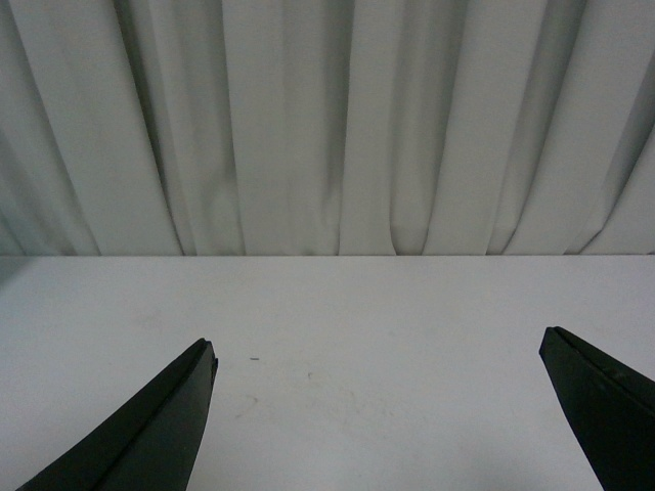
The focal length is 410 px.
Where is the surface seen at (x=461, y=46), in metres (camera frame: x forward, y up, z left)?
(0.430, 0.217, -0.141)

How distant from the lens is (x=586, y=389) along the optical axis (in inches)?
3.31

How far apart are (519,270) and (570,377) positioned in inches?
21.91

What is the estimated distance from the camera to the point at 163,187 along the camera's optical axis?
0.530m

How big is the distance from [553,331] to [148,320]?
1.643 ft

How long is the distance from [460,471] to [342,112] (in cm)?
37.9

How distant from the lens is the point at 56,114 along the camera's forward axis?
452 millimetres

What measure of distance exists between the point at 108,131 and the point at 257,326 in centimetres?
28.6

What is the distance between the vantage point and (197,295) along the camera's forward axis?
21.78 inches

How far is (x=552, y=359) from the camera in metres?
0.096

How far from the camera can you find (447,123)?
1.564 ft

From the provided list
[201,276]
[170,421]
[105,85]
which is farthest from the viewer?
[201,276]

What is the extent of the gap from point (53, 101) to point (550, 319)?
63.6 cm

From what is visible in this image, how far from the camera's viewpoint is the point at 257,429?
37.5 centimetres

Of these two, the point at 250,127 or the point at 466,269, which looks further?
the point at 466,269

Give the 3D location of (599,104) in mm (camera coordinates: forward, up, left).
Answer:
(441, 160, -297)

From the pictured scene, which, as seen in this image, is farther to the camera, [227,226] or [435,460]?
[227,226]

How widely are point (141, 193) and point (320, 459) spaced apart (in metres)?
0.384

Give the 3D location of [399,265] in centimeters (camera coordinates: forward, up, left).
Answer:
(61.3, -2.3, -10.8)

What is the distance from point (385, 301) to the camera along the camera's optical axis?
544mm

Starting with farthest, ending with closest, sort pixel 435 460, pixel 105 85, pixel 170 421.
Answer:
1. pixel 105 85
2. pixel 435 460
3. pixel 170 421

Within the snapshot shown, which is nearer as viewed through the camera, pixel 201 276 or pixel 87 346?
pixel 87 346

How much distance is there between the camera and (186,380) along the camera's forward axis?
0.083 m
